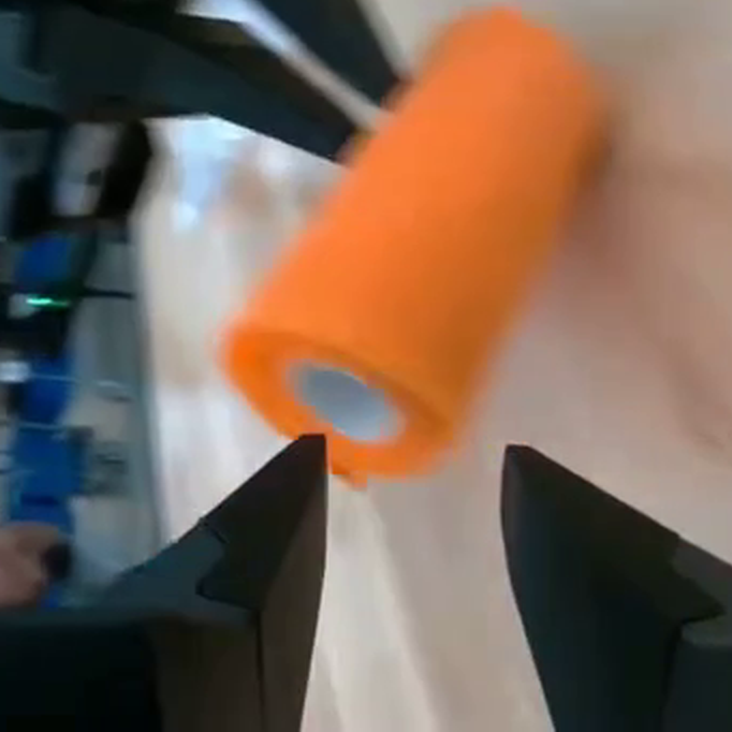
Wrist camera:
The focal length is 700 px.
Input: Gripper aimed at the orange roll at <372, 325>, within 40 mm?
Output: Yes
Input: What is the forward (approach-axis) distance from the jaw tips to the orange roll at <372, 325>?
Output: 0.008 m
